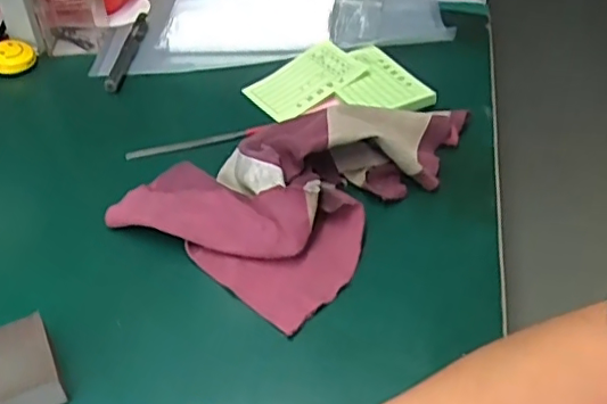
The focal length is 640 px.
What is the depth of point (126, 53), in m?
0.64
